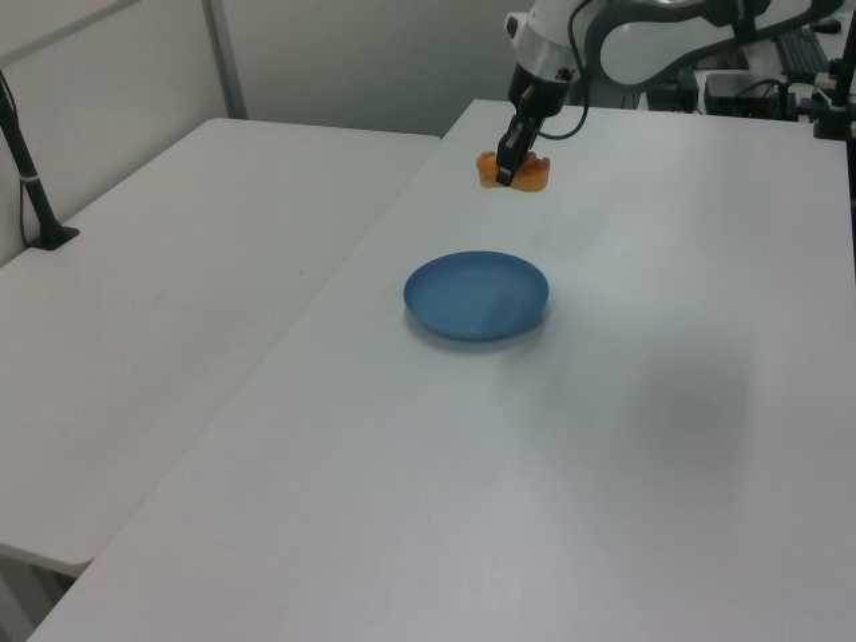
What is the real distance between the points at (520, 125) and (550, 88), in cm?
6.4
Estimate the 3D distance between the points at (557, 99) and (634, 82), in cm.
16.5
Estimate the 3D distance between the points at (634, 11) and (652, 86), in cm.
8.3
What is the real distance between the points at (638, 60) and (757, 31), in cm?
12.0
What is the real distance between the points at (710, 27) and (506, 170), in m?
0.361
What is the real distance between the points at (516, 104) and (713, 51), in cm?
27.0
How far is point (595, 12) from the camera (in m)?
0.950
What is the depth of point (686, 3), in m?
0.846
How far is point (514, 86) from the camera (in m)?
1.048
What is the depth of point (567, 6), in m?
0.940
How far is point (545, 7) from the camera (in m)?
0.961
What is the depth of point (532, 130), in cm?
108.2
